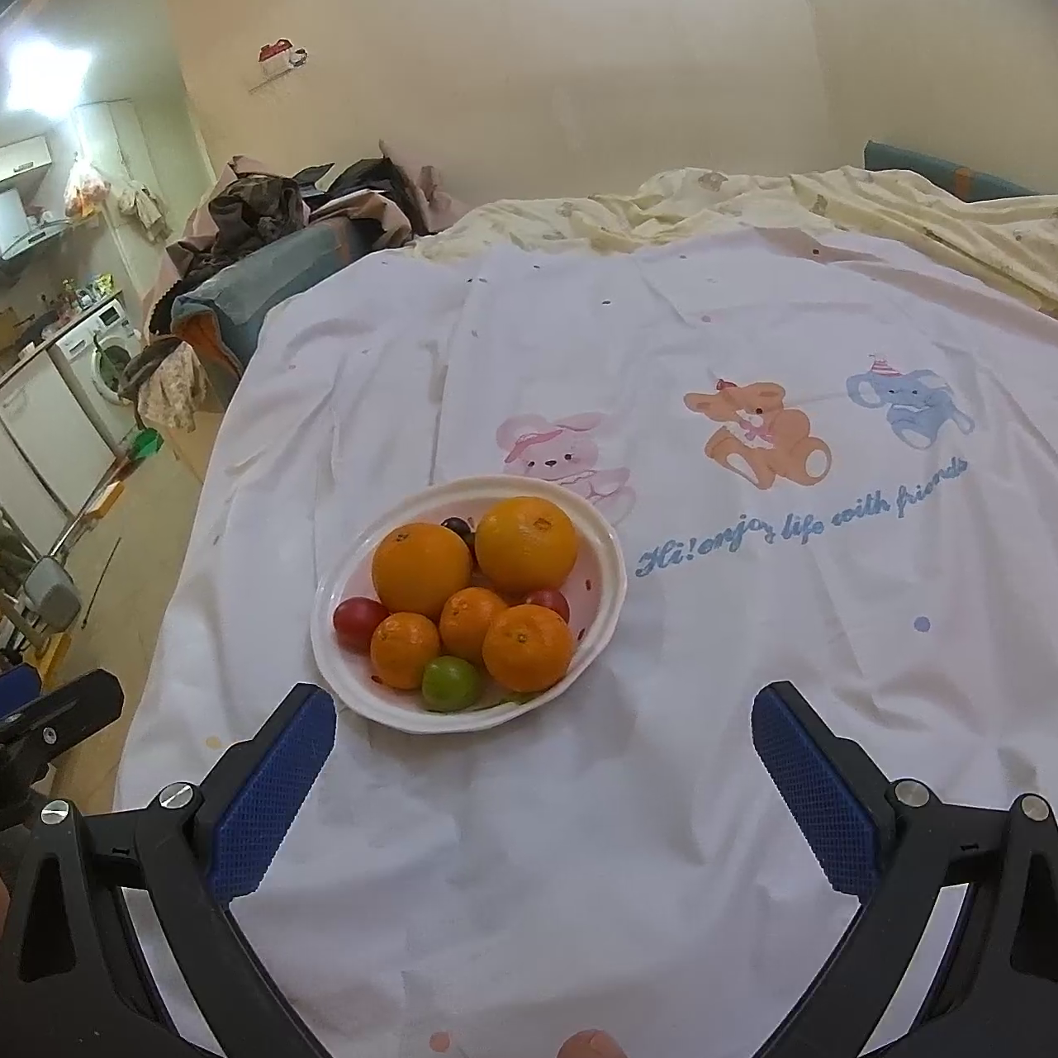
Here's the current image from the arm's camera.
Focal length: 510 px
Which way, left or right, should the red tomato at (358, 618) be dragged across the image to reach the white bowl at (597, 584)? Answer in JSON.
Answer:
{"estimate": "right"}
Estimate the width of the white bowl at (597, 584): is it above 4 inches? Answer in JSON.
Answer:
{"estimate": true}
